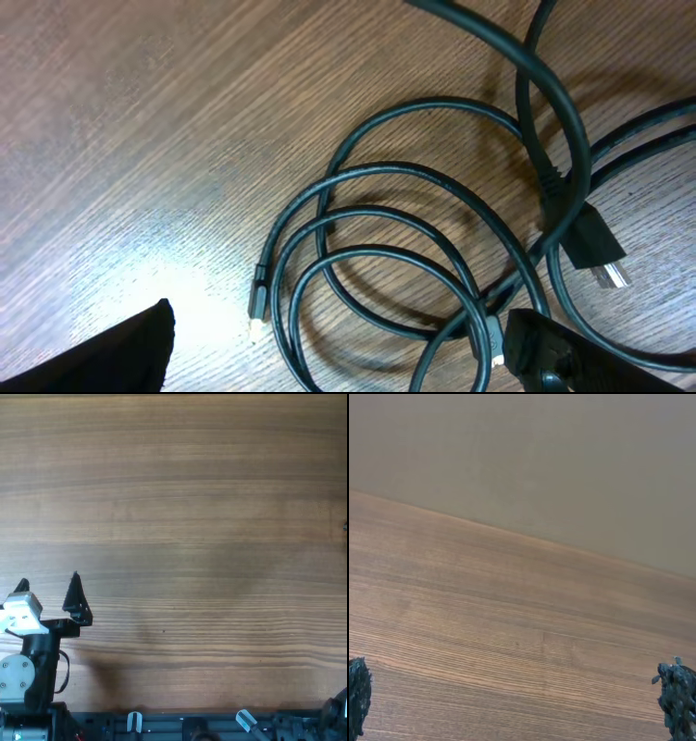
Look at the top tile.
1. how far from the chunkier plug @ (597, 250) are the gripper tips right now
approx. 10.3cm
